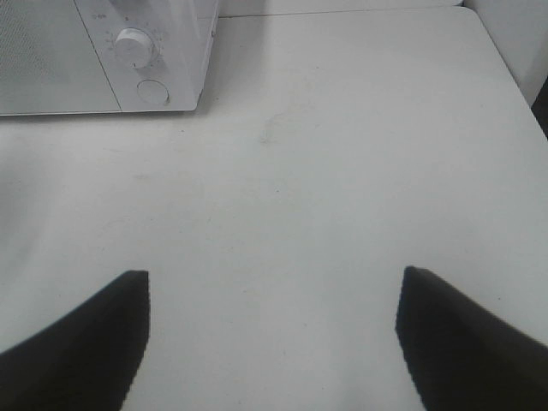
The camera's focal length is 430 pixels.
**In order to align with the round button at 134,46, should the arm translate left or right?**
Left

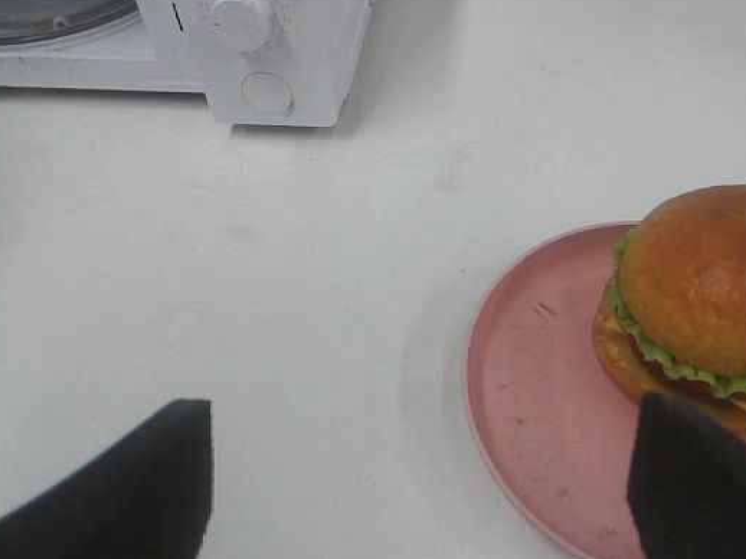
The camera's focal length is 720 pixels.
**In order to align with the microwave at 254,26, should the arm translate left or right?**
Left

